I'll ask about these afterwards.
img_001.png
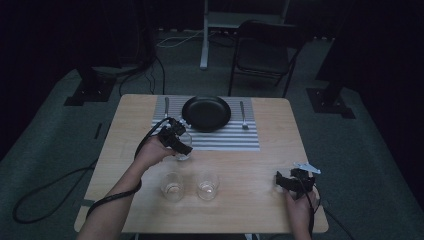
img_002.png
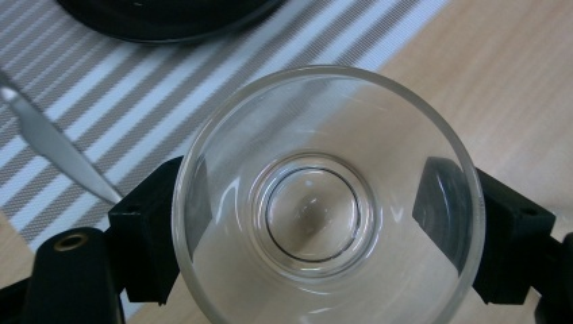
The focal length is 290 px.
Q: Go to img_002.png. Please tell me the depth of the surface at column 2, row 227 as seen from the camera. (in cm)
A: 19.6
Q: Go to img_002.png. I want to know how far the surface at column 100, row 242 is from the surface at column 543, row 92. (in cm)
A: 25.3
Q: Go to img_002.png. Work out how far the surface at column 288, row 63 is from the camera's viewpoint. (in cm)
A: 20.5
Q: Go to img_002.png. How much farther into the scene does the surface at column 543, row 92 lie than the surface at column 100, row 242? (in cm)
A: 12.7
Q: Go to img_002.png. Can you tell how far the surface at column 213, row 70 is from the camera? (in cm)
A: 20.7
